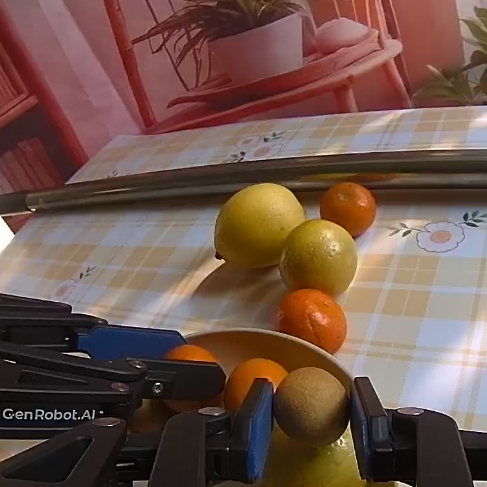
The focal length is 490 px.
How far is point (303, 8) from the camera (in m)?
0.626
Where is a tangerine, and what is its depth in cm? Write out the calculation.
Location: (309, 316)
Edge pixels: (279, 302), (346, 331)
Span in pixels = sqrt((346 - 279)^2 + (331 - 302)^2) = 73 px
Physical span: about 3.8 cm
Depth = focal length * physical span / span in pixels = 490 * 3.8 / 73 = 25.5 cm
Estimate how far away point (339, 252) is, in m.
0.267
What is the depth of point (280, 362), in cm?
23.9
